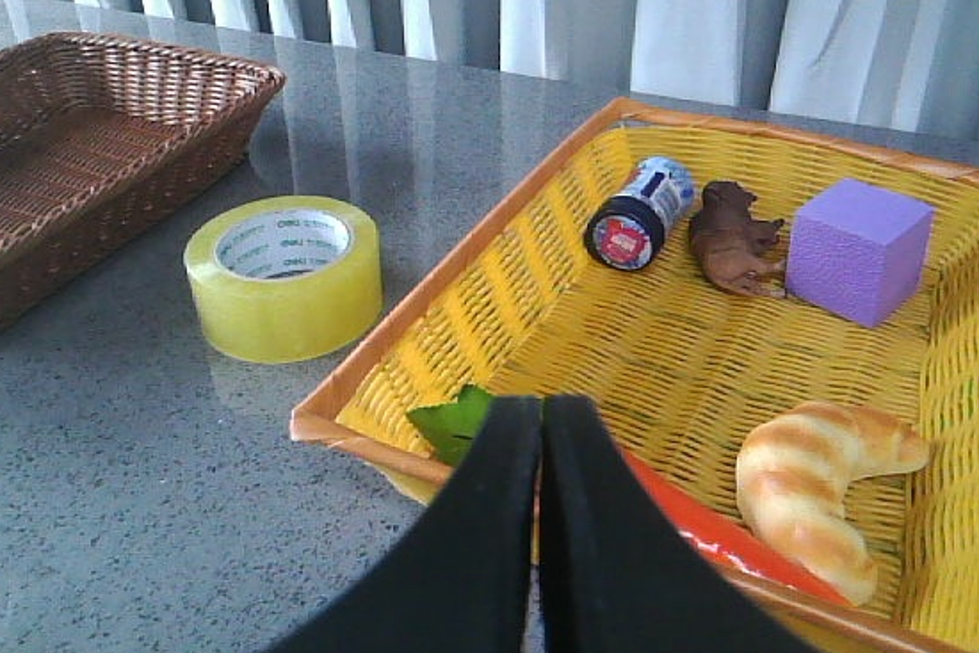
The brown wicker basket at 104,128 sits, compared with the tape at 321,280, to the left in the photo.
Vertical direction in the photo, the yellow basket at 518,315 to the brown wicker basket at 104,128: up.
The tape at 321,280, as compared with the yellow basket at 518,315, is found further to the left in the image.
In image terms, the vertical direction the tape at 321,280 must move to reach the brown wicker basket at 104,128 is up.
